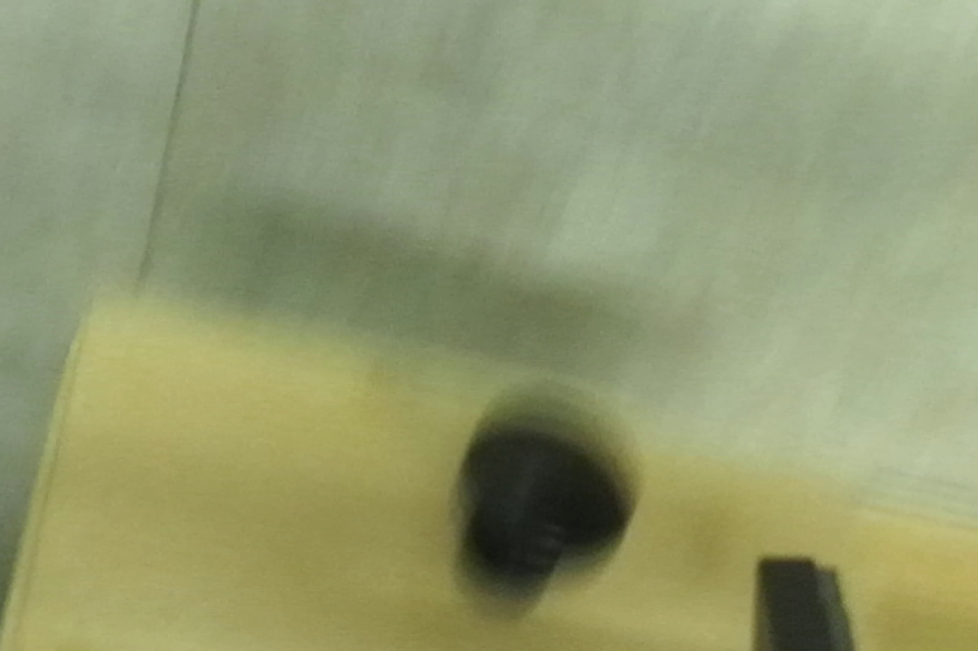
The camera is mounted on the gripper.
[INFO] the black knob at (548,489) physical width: 3.2 centimetres
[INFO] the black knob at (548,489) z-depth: 27.2 centimetres
